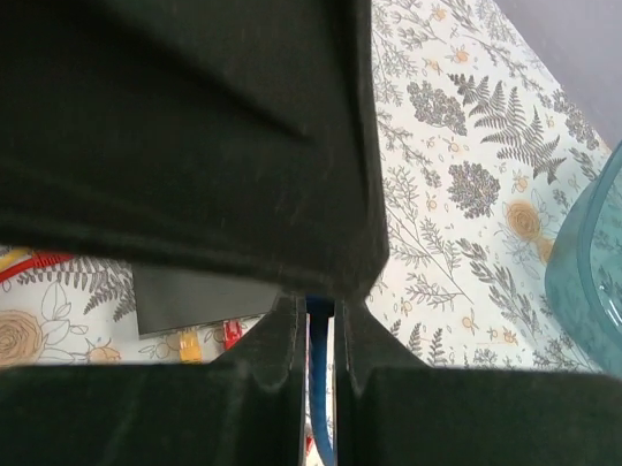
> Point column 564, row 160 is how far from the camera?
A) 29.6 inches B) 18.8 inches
B) 18.8 inches
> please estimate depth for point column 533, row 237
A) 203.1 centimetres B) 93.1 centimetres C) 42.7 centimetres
C) 42.7 centimetres
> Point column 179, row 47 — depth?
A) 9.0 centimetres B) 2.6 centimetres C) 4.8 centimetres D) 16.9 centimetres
C) 4.8 centimetres
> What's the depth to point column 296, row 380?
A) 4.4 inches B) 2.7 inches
B) 2.7 inches
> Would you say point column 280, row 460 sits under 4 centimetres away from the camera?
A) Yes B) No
B) No
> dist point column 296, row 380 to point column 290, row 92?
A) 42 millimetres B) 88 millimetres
A) 42 millimetres
